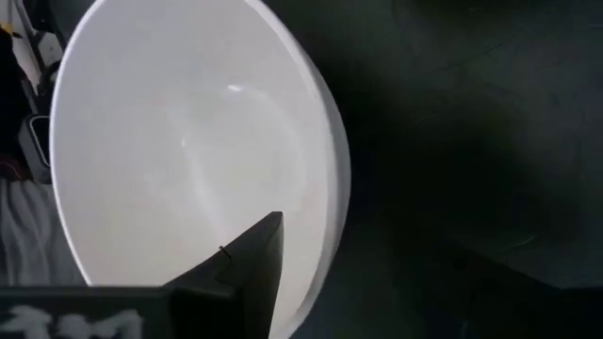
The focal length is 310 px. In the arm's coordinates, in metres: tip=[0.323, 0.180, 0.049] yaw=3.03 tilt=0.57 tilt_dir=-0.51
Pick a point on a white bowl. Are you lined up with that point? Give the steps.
White bowl: at (200, 144)
Where the gripper would land: (376, 195)
Offset right in the image ≈ -0.088 m
Offset up in the image ≈ 0.025 m
Image right, in the arm's axes = (cos(yaw), sin(yaw)) = (cos(3.03), sin(3.03)) = (-0.994, 0.111)
Image up, in the arm's axes = (-sin(yaw), cos(yaw)) = (-0.111, -0.994)
Move = offset right · image right + offset up · image up = -0.088 · (-0.994, 0.111) + 0.025 · (-0.111, -0.994) = (0.085, -0.035) m
Goal = tip + move = (0.323, 0.180) + (0.085, -0.035) = (0.408, 0.145) m
Distance to move = √(0.085² + (-0.035)²) = 0.092 m
Lined up (within 0.02 m)? 0.092 ≥ 0.02, so no
